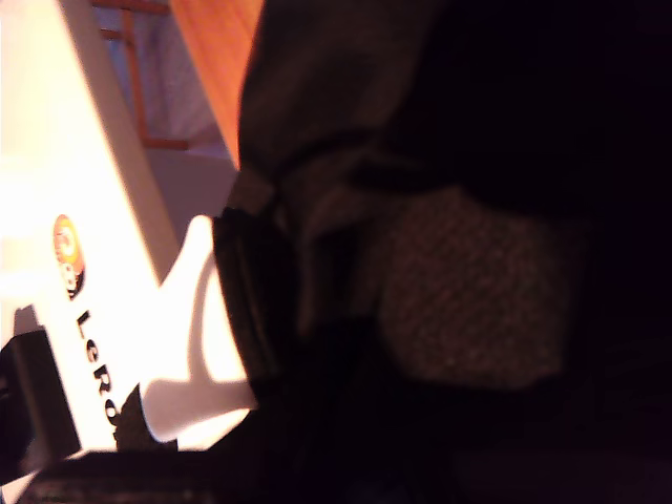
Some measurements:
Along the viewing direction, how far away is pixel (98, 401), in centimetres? 27.9 centimetres
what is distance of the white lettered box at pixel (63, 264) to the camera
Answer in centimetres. 28.8 centimetres
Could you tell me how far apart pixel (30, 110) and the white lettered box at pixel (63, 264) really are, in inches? 3.8 inches
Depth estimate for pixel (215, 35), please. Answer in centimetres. 20.5 centimetres
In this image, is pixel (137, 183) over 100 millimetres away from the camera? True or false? true
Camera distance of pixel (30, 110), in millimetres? 293 millimetres
